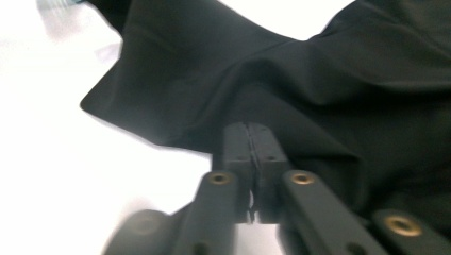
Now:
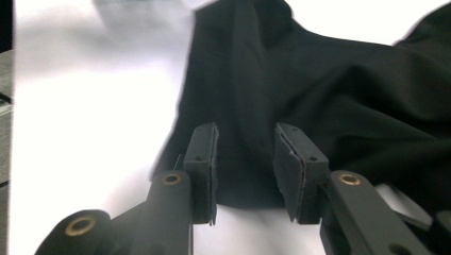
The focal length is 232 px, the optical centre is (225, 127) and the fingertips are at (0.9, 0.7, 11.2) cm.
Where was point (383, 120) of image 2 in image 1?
[282, 105]
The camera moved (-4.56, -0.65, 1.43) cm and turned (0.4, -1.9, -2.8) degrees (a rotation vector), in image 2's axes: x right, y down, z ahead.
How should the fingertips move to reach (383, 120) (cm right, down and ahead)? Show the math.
Match in image 1: (282, 105)
Lens distortion: small
With the camera's turn undone = (282, 105) rotated by (-0.4, 1.9, 2.8) degrees = (291, 109)
Disparity in x = 291 − 383 = -92 px
Pixels from centre = 291 − 225 = 66 px
Depth = (focal length × move right − pixels from centre × move ahead) / disparity = (232 × (-4.56) − 66 × 1.43) / (-92) = (-1057.92 − 94.38) / (-92) = -1152.3 / (-92) = 12.5 cm
Right of the camera = (x − centre x) × depth / focal length = (383 − 225) × 12.5 / 232 = 8.5 cm
Down from the camera = (y − centre y) × depth / focal length = (120 − 127) × 12.5 / 232 = -0.4 cm
From the fingertips = (right, down, depth) − fingertips = (8.5, -0.4, 12.5) − (0.9, 0.7, 11.2) = (7.6, -1.1, 1.3) cm
Between the fingers? no
